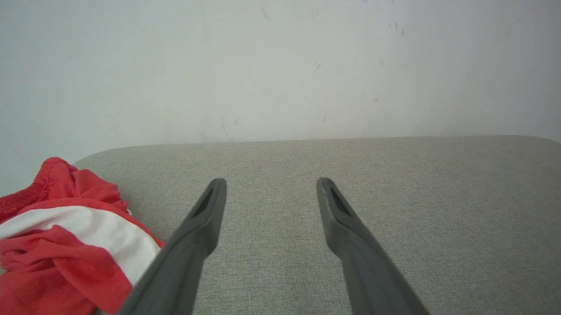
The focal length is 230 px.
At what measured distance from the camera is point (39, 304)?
180mm

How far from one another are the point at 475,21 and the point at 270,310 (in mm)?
673

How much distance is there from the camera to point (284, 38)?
49.0cm

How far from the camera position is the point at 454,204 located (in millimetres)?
297

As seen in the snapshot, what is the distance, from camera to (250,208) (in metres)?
0.295

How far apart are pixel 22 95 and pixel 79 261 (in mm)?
625

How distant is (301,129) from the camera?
0.617m

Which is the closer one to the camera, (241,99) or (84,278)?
(84,278)

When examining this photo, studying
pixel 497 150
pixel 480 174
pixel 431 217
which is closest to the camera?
pixel 431 217

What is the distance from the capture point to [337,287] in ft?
0.705

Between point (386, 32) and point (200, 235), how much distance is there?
22.47 inches

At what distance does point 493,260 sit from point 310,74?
454mm

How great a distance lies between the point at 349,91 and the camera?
0.563 m

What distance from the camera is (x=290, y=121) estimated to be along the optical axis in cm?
60.3

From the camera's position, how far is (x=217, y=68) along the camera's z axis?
52.1 cm

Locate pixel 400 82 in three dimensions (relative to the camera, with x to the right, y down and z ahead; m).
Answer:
(0.291, -0.182, 0.556)

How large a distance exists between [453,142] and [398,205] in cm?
27.2

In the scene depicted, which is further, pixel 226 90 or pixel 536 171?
pixel 226 90

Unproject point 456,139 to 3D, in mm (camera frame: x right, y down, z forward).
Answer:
(369, -38, 477)

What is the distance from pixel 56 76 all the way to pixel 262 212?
1.980ft

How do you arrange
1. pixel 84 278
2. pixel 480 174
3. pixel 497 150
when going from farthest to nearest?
pixel 497 150 > pixel 480 174 > pixel 84 278

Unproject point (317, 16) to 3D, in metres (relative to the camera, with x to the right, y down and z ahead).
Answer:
(0.075, -0.292, 0.469)

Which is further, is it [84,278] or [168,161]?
[168,161]
